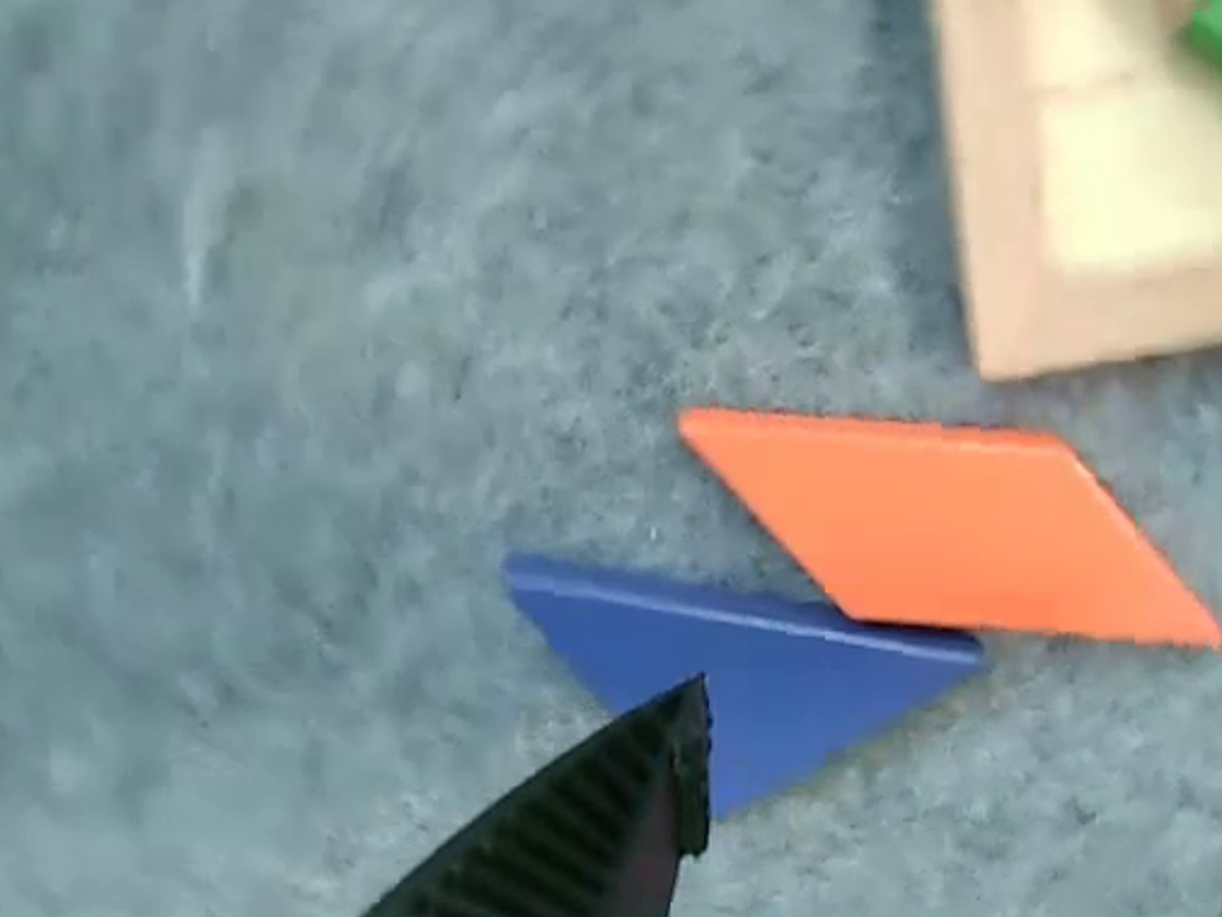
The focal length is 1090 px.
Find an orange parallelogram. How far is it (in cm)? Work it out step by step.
Pixel: (923, 523)
Opposite edges: (944, 624), (960, 428)
Apparent size = sqrt((960 - 944)^2 + (624 - 428)^2) = 197 px
True size: about 2.5 cm
Distance from the camera = focal length * true size / apparent size = 1090 * 2.5 / 197 = 13.8 cm
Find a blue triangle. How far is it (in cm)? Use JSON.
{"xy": [804, 681], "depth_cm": 14.7}
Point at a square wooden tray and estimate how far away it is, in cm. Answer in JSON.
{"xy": [1143, 216], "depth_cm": 13.1}
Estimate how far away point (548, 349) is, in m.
0.144
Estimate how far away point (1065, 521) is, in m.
0.137
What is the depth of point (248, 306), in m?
0.144
